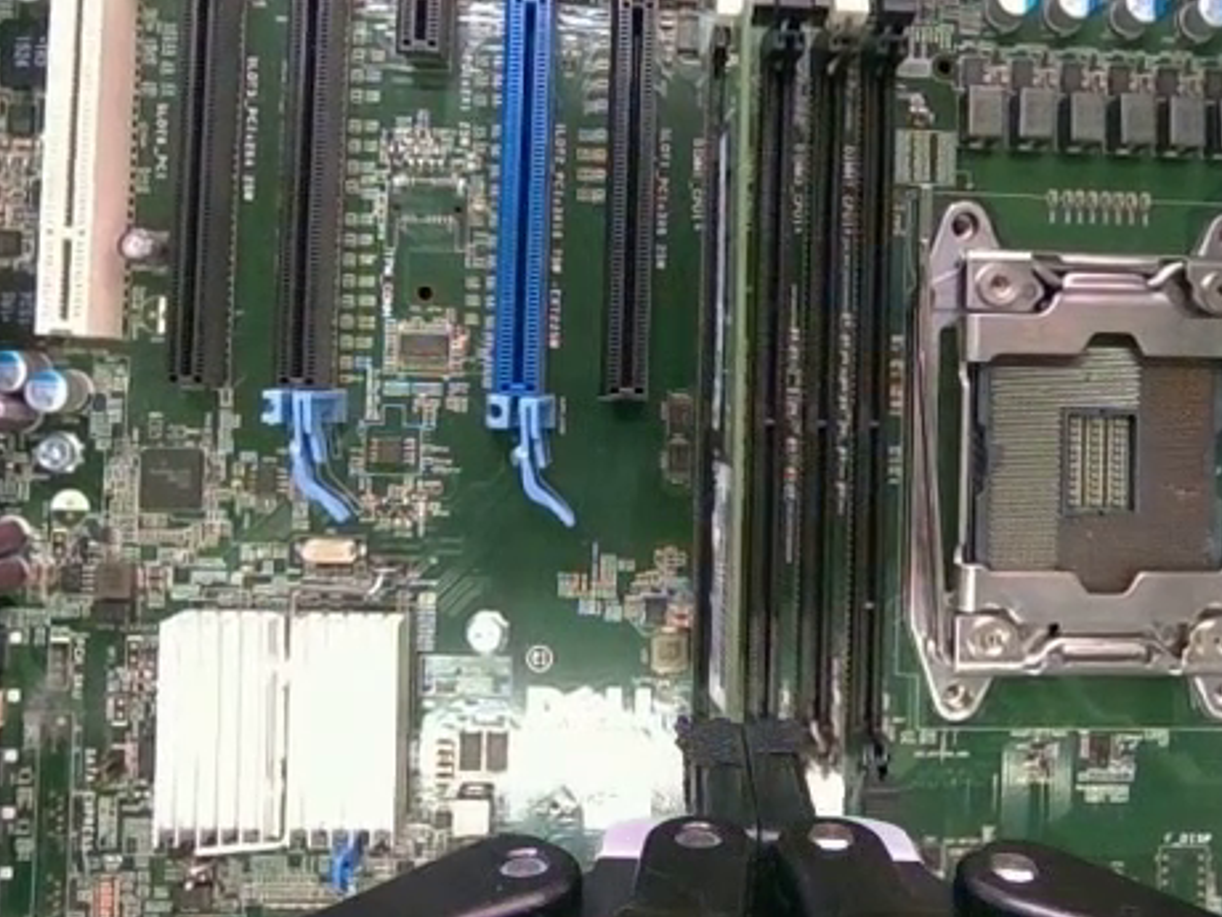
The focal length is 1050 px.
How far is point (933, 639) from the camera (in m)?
0.207
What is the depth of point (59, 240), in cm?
18.7
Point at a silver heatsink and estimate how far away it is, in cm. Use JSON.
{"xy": [280, 724], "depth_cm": 19.4}
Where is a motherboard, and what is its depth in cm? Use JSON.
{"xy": [458, 325], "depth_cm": 20.6}
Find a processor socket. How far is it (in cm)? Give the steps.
Position in the image: (1109, 455)
Opposite edges: (1110, 256), (1110, 673)
Size in the image = 673 − 256 = 417 px
Physical size ≈ 8.3 cm
Distance from the camera = focal length × physical size ÷ size in the image = 1050 × 8.3 ÷ 417 = 20.9 cm
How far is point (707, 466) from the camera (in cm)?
20.8
